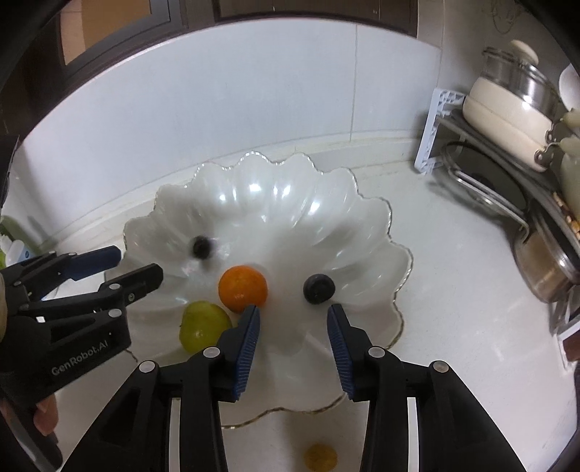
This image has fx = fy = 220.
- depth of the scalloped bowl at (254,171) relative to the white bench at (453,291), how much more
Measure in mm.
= 56
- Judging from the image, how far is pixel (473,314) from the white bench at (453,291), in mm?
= 41
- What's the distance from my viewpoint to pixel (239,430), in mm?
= 143
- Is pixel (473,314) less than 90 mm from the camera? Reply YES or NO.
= NO
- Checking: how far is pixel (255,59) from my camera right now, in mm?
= 192
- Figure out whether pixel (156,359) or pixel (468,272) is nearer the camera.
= pixel (156,359)
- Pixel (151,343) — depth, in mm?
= 155
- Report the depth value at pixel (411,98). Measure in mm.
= 281
